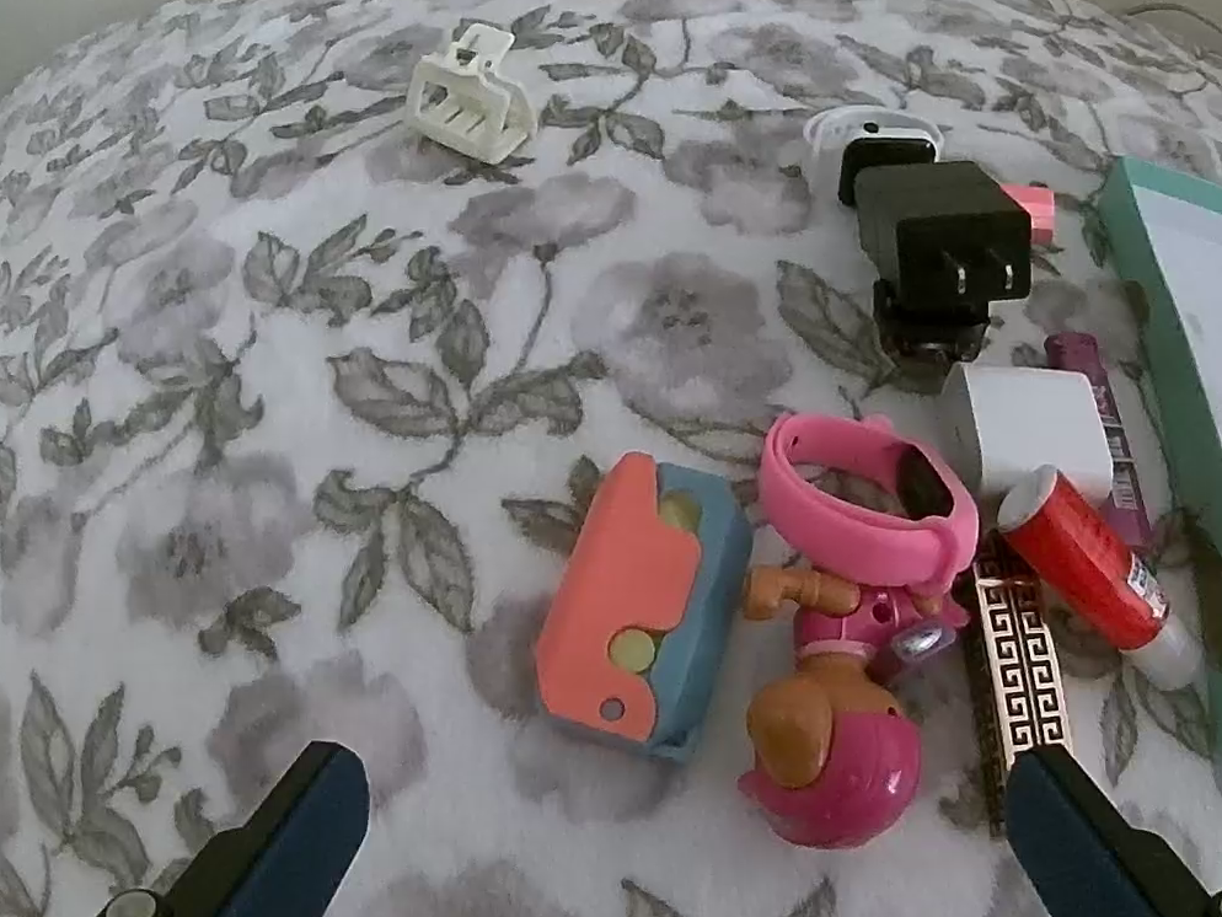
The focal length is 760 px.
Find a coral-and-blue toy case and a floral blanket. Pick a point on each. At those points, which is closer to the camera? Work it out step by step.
Coral-and-blue toy case: at (643, 600), depth ≈ 17.6 cm
Floral blanket: at (194, 452), depth ≈ 21.8 cm
Compare the depths: 17.6 < 21.8
Answer: coral-and-blue toy case
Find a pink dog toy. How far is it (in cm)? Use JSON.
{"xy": [831, 747], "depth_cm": 14.7}
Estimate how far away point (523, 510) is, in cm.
20.9
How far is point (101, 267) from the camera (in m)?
0.266
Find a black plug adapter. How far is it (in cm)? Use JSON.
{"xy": [942, 231], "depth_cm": 17.7}
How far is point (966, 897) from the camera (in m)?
0.162
